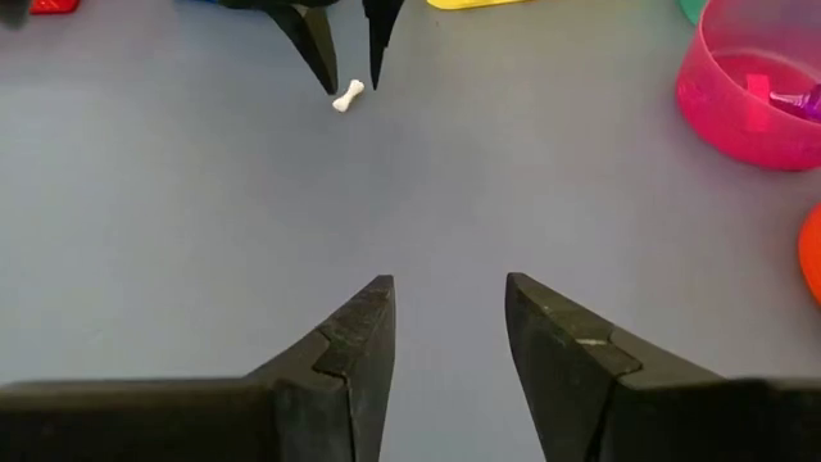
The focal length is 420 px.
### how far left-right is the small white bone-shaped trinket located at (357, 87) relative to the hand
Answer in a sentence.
Measured left/right from the fingertips, the small white bone-shaped trinket located at (357, 87) sits 4.4 cm left.

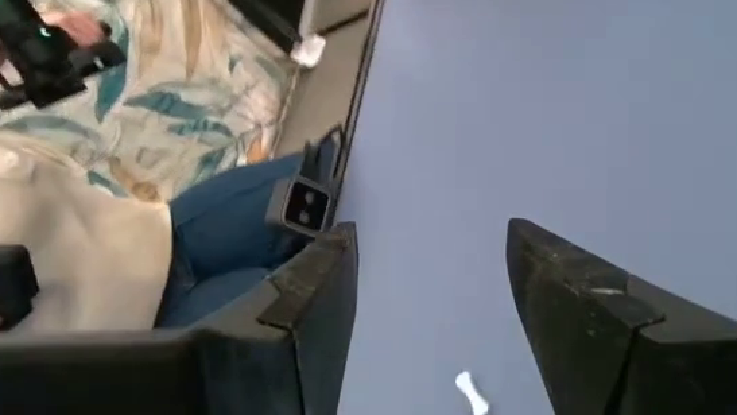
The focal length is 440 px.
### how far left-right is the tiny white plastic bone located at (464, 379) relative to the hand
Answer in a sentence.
Measured left/right from the fingertips, the tiny white plastic bone located at (464, 379) sits 3.5 cm right.

